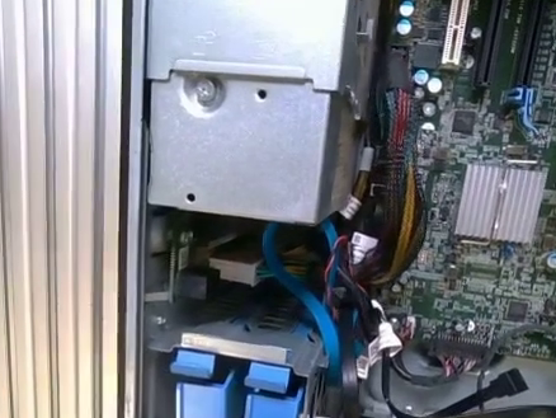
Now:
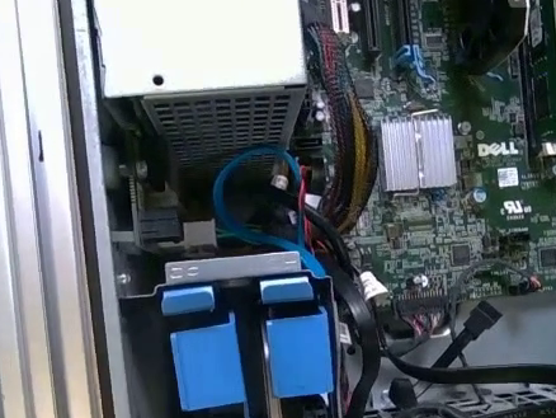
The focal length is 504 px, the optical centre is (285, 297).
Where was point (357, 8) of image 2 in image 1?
[477, 34]
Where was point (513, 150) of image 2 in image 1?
out of view
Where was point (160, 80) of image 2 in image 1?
[192, 198]
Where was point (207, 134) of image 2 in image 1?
hidden
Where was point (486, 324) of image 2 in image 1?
[509, 391]
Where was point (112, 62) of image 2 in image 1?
[157, 176]
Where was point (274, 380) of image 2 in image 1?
out of view
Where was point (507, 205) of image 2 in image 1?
out of view
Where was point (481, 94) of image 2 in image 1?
out of view
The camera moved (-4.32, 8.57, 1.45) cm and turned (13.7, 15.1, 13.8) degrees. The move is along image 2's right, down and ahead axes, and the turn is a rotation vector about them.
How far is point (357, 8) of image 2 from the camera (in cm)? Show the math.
Same point in image 1: (477, 34)
Lens distortion: small
Without the rotation = (477, 34) rotated by (-13.7, -15.1, -13.8) degrees = (281, 163)
Shift in y = 163 - 8 = 155 px
Pixels from centre = 163 - 297 = -134 px
Depth = (focal length · move down - pixels from centre · move ahead) / shift = (504 · 8.57 - (-134) · 1.45) / 155 = (4319.28 - (-194.3)) / 155 = 4513.58 / 155 = 29.1 cm
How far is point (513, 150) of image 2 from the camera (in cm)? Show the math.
Same point in image 1: out of view, so can't triangulate
Depth ≈ 31.1 cm
